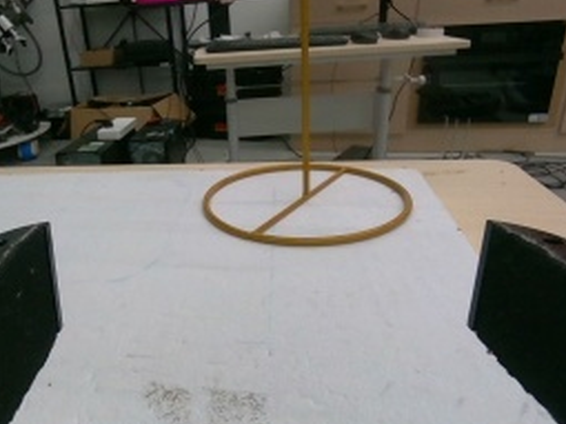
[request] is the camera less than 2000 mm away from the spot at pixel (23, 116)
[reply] No.
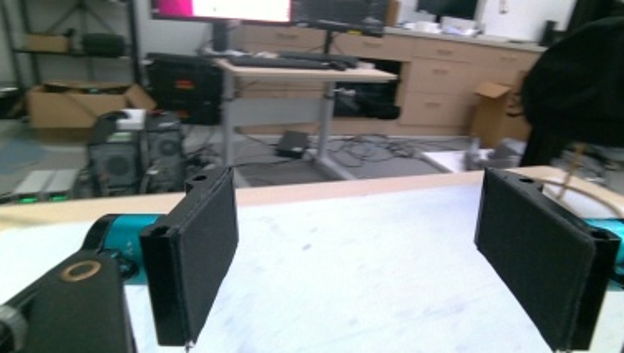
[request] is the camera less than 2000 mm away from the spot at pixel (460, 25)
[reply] No.
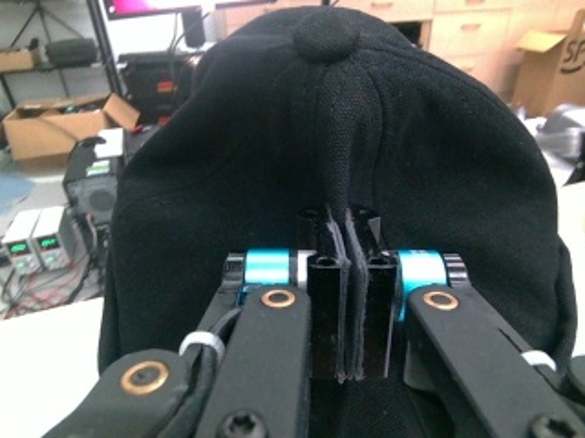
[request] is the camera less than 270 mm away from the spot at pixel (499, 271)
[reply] Yes.
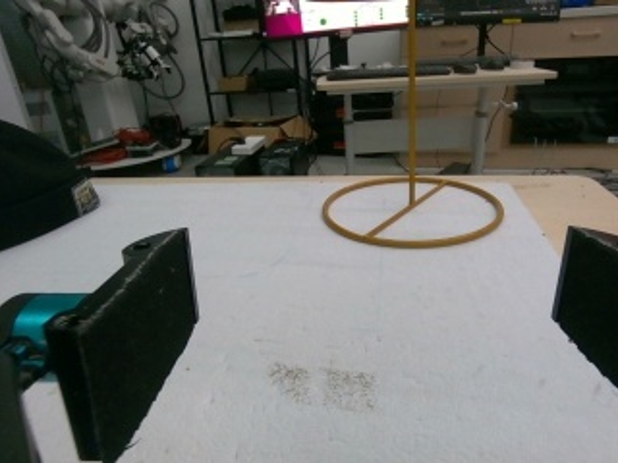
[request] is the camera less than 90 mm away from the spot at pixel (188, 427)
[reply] No.
